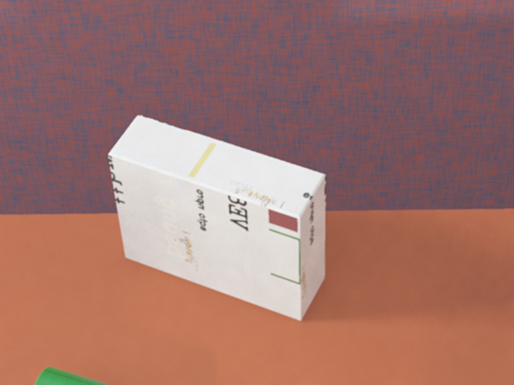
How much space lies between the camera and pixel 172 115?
2.972 ft

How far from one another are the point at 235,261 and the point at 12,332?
0.333ft

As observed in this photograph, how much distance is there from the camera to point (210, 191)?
513mm

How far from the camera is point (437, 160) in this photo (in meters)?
0.936

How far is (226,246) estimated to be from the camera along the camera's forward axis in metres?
0.535

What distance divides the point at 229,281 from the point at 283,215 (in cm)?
6.2

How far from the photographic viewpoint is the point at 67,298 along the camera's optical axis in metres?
0.563

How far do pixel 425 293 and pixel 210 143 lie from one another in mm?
116

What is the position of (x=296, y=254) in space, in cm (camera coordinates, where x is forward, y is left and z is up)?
(51.8, -1.6, -2.5)

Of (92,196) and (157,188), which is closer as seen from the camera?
(157,188)

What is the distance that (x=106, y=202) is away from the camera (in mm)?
975

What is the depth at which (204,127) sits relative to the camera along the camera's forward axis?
35.97 inches

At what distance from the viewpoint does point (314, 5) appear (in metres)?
0.830

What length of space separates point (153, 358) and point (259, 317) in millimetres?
49

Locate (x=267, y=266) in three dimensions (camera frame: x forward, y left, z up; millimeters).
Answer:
(532, -4, -31)

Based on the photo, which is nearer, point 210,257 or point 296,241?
point 296,241

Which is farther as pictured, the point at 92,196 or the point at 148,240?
the point at 92,196
